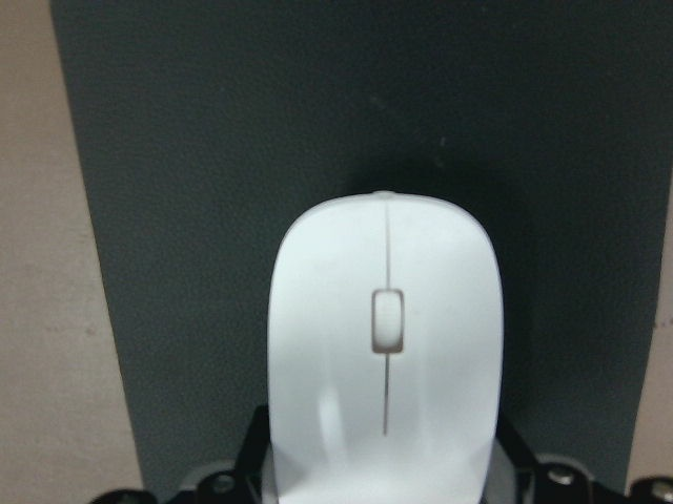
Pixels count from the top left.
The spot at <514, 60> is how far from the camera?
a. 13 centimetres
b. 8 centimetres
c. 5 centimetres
a. 13 centimetres
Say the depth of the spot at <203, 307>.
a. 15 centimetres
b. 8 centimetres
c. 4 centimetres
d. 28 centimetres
a. 15 centimetres
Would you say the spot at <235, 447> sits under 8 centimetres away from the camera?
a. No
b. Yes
a. No
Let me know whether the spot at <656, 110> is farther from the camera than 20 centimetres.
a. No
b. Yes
a. No
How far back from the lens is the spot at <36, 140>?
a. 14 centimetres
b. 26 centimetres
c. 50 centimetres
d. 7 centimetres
a. 14 centimetres
